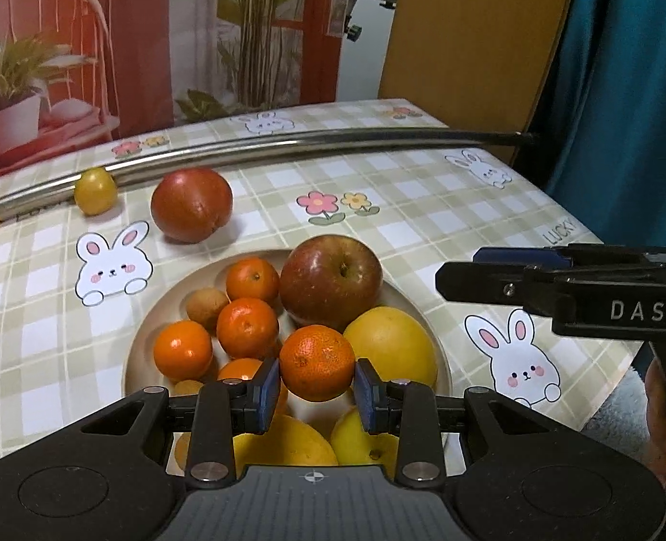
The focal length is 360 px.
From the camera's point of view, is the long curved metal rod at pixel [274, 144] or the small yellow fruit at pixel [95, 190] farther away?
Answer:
long curved metal rod
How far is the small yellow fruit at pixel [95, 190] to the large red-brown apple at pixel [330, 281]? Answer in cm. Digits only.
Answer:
25.0
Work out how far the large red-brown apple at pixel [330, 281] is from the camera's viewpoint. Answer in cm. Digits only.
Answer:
21.0
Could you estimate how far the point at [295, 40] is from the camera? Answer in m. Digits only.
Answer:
0.649
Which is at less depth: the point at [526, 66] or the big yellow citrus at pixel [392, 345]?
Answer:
big yellow citrus at pixel [392, 345]
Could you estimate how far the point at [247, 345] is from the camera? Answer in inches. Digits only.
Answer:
8.0
